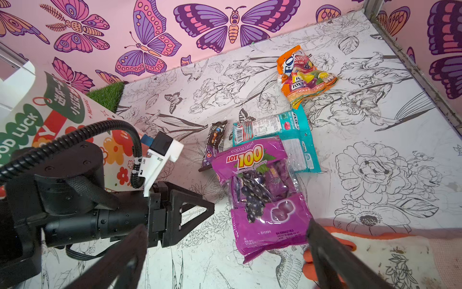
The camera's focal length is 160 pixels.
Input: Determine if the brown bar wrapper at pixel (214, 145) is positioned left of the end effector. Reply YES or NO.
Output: YES
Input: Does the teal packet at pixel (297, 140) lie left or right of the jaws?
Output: right
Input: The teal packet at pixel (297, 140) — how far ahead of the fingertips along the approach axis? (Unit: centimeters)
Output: 22.6 centimeters
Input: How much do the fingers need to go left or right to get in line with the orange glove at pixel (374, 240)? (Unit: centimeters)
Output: right by 20.3 centimeters
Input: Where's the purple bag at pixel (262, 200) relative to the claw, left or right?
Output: right
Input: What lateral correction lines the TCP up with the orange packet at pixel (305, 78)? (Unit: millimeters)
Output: right by 169 millimeters
